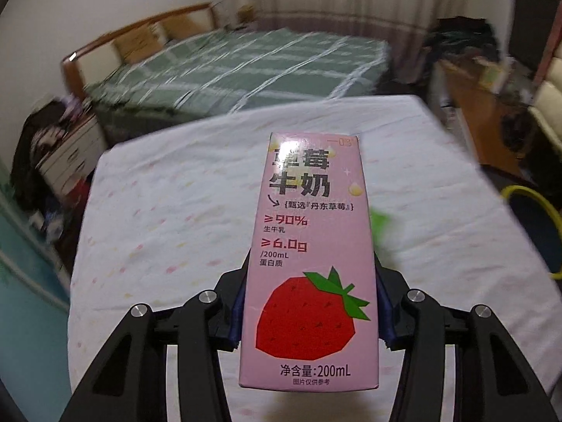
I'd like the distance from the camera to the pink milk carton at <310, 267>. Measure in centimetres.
~8.6 centimetres

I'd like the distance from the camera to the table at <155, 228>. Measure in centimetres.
~24.0 centimetres

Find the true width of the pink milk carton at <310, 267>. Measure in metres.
~0.048 metres

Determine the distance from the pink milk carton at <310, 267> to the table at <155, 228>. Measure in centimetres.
~23.8 centimetres

